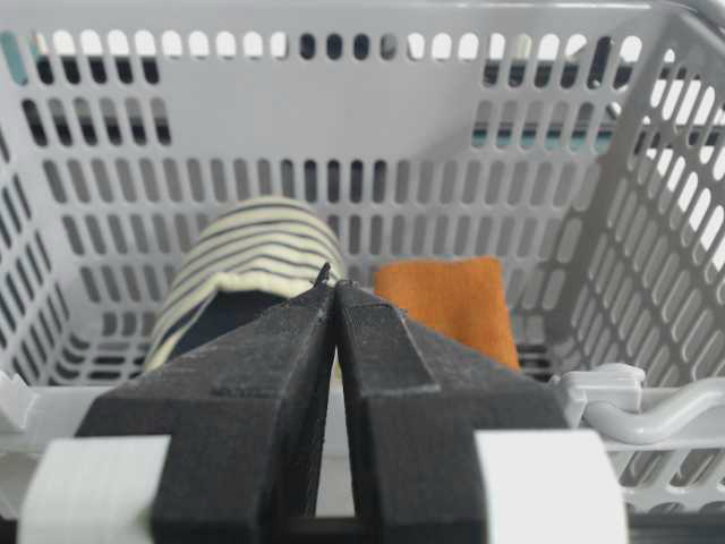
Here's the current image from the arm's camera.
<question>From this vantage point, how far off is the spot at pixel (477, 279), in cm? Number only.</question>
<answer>44.3</answer>
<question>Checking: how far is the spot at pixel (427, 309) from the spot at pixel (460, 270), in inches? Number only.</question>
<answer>1.4</answer>
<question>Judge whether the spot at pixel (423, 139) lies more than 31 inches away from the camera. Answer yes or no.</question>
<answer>No.</answer>
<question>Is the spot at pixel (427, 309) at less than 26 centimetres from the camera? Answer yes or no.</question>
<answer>No.</answer>
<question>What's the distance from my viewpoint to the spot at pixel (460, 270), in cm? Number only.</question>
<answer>44.6</answer>
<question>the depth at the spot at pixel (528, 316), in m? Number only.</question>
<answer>0.529</answer>
